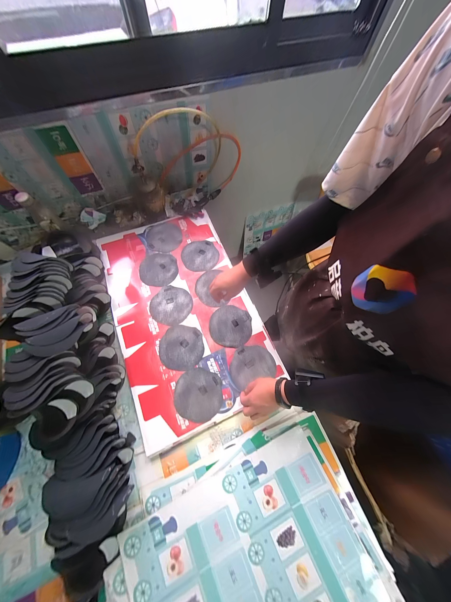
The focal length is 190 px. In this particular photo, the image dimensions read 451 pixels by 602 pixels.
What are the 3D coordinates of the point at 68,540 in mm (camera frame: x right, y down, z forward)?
(-337, 515, 410)

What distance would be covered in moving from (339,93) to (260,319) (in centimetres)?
111.4

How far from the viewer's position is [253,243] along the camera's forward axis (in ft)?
5.07

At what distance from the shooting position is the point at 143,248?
0.79m

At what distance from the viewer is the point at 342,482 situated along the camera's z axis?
1.633 feet

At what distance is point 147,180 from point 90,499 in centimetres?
99.2

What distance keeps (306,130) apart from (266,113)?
278 mm

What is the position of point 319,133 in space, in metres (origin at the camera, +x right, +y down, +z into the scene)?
(0.496, -0.887, 1.010)

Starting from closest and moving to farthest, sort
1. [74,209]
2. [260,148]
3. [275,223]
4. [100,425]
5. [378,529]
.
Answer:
1. [100,425]
2. [378,529]
3. [74,209]
4. [260,148]
5. [275,223]

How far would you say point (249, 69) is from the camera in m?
0.68

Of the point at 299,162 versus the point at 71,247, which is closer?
the point at 71,247

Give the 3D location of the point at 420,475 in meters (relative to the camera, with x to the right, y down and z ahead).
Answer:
(0.804, 0.719, 0.785)

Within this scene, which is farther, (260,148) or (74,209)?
(260,148)

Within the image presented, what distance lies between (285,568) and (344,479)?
0.25 metres

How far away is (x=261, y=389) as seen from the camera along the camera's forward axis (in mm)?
500

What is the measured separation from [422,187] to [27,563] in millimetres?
1070

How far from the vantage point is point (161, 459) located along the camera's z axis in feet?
1.77

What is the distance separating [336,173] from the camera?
0.30 meters

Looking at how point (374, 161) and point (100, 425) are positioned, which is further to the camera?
point (100, 425)

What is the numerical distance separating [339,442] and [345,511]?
0.808ft

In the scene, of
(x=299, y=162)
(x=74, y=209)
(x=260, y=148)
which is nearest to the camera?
(x=74, y=209)

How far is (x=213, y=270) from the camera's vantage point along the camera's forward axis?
751 millimetres

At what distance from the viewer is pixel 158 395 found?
1.926 ft
